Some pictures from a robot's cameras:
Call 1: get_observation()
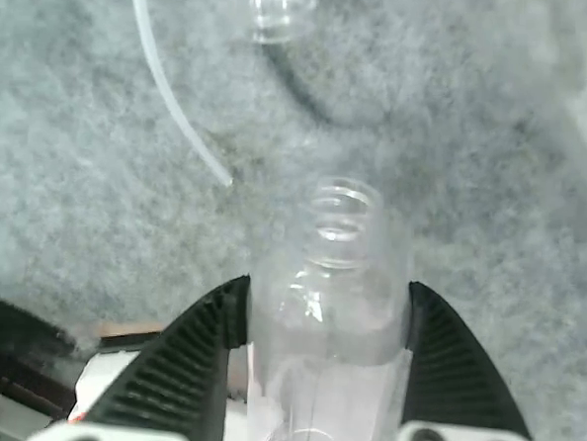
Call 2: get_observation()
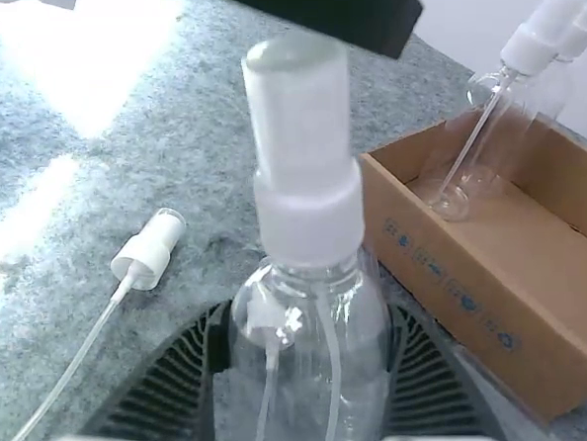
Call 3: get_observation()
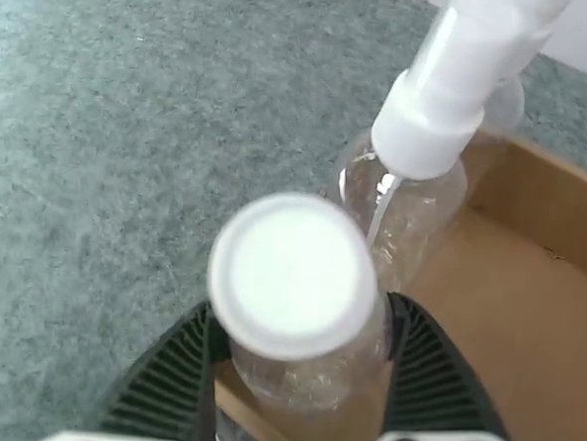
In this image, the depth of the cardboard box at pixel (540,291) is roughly 9.2 inches.
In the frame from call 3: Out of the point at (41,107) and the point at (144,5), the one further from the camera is the point at (144,5).
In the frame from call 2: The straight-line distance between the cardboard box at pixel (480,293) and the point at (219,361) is 5.8 inches.
